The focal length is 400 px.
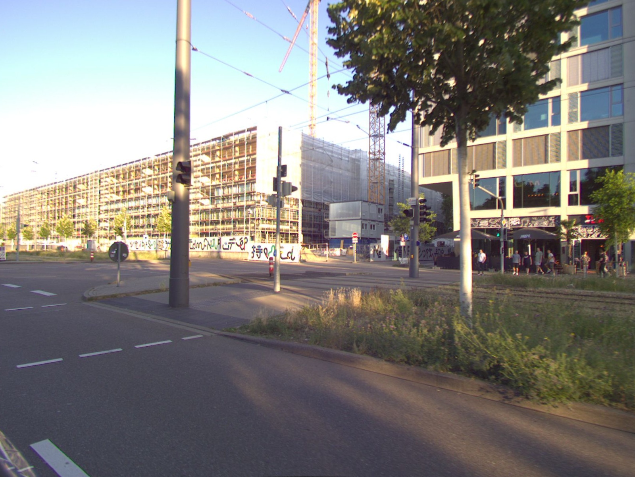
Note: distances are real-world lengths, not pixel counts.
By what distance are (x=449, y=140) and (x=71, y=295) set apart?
35.3 feet

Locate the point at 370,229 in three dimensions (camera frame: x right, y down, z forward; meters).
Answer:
(8.44, -1.35, 63.39)

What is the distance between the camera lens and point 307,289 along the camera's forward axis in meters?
12.4

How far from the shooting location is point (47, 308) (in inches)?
343

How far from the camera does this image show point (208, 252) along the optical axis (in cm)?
5667

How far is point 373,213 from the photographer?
64.2 metres

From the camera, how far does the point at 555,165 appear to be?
34297mm

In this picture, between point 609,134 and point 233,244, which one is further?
point 233,244

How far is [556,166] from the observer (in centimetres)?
3430

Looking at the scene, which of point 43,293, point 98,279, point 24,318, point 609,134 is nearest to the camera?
point 24,318

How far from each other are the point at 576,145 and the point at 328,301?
33355 mm

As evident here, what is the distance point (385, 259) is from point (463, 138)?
43.5 meters

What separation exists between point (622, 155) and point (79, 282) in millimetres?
37757

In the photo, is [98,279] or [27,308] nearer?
[27,308]

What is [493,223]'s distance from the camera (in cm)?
3744

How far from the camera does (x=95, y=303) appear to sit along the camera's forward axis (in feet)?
31.3

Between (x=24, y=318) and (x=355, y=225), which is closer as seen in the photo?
(x=24, y=318)

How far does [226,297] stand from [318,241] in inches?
2639

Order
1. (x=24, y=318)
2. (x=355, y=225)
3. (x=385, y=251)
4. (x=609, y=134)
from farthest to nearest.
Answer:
(x=355, y=225) → (x=385, y=251) → (x=609, y=134) → (x=24, y=318)

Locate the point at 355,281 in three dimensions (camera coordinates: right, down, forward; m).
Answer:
(1.49, 1.64, 15.59)

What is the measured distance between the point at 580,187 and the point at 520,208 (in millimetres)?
4698

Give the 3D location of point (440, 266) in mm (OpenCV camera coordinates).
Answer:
(10594, 2367, 34361)

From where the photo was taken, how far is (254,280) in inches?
609
